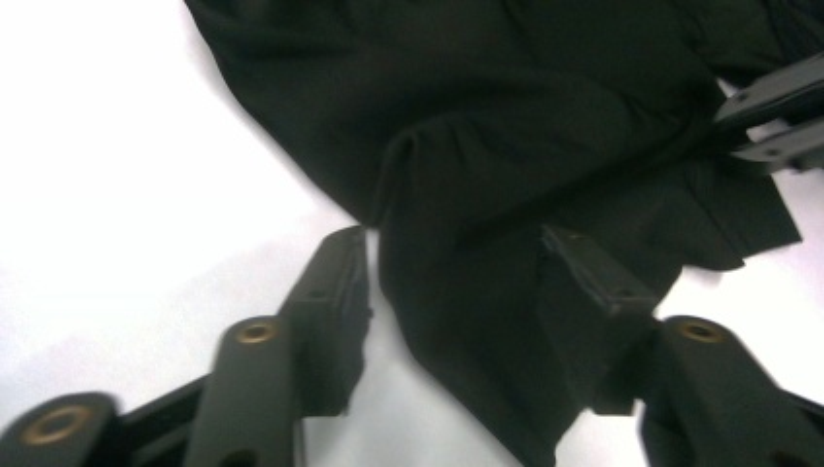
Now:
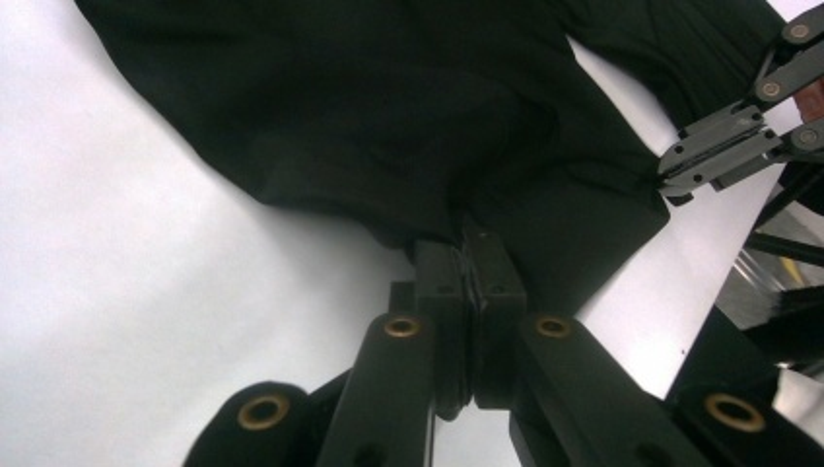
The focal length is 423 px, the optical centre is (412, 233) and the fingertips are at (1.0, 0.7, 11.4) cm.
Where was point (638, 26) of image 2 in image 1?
[761, 41]
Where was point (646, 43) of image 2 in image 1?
[771, 60]
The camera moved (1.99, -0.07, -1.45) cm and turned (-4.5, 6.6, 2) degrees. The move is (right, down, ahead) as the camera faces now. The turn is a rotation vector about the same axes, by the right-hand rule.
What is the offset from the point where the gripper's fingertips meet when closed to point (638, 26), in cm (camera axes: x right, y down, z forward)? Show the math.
Same point in image 1: (761, 41)
Lens distortion: small
Corrected for the turn = (761, 41) rotated by (4.5, -6.6, -2) degrees = (690, 6)
Disparity in x = 690 - 638 = 52 px
Pixels from centre = 690 - 412 = 278 px
Depth = (focal length * move right - pixels from centre * move ahead) / disparity = (423 * 1.99 - 278 * (-1.45)) / 52 = (841.77 - (-403.1)) / 52 = 1244.87 / 52 = 23.9 cm
Right of the camera ~ 13.0 cm
Down from the camera ~ -11.8 cm
Offset = (right, down, depth) - fingertips = (13.0, -11.8, 23.9) - (1.0, 0.7, 11.4) = (12.0, -12.5, 12.5) cm
Between the fingers? no
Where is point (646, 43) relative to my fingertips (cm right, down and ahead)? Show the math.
Same point in image 1: (771, 60)
Lens distortion: small
Corrected for the turn = (771, 60) rotated by (4.5, -6.6, -2) degrees = (699, 25)
Disparity in x = 699 - 646 = 53 px
Pixels from centre = 699 - 412 = 287 px
Depth = (focal length * move right - pixels from centre * move ahead) / disparity = (423 * 1.99 - 287 * (-1.45)) / 53 = (841.77 - (-416.15)) / 53 = 1257.92 / 53 = 23.7 cm
Right of the camera ~ 13.2 cm
Down from the camera ~ -10.8 cm
Offset = (right, down, depth) - fingertips = (13.2, -10.8, 23.7) - (1.0, 0.7, 11.4) = (12.2, -11.5, 12.3) cm
Between the fingers? no
